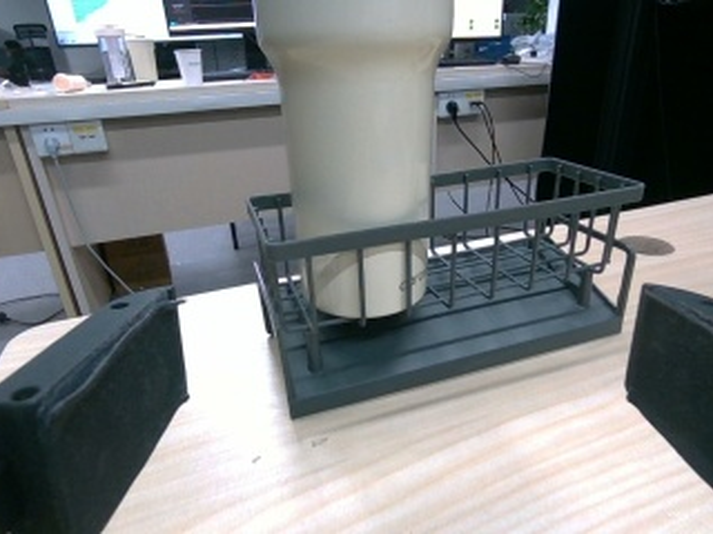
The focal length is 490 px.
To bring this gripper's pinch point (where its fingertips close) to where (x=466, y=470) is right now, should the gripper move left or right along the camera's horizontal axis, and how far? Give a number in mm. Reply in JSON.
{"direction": "right", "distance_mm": 41}

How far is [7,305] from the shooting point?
1833 mm

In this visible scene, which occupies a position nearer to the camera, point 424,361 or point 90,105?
point 424,361

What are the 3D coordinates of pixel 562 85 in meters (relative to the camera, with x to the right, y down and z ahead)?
(0.619, -0.545, 1.430)

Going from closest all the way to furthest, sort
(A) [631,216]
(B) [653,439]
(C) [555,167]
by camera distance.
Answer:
(B) [653,439] → (C) [555,167] → (A) [631,216]

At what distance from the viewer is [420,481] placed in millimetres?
226

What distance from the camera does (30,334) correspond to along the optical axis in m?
0.370

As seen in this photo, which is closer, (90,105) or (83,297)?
(90,105)

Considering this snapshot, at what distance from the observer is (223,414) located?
0.276 m

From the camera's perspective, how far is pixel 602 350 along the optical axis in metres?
0.312

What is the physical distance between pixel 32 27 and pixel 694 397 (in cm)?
484.1

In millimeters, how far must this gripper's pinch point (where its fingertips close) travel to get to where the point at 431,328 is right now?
201

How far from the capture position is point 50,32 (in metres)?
3.781

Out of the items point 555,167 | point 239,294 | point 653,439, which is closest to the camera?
point 653,439

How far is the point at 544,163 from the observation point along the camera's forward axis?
1.176 ft

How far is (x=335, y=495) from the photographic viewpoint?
0.728 feet

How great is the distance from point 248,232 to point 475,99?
1.303 metres

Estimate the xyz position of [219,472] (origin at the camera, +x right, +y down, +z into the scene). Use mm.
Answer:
(-67, 101, 238)

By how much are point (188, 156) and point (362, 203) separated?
4.323ft

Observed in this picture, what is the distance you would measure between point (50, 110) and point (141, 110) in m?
0.218

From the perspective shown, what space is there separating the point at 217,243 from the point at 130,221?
87.6 centimetres

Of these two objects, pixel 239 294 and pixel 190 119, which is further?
pixel 190 119

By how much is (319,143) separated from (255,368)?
0.157 meters

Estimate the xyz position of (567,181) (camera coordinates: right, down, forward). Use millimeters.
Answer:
(674, -274, 1528)

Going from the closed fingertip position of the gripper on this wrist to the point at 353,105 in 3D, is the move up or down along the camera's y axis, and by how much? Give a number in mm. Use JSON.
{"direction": "up", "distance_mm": 82}

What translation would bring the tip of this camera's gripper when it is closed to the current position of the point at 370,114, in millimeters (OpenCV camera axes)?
(-5, -79, 112)

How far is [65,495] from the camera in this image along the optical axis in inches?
2.41
